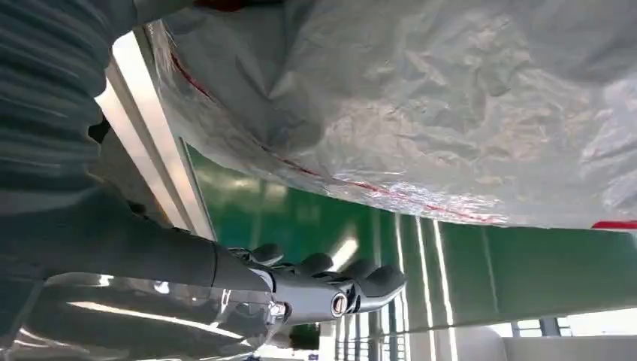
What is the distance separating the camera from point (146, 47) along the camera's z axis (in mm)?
149

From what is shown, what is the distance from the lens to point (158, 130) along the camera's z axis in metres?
0.196

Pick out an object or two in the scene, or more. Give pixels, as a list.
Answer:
- parcel (451, 98)

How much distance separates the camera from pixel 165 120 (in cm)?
18.6
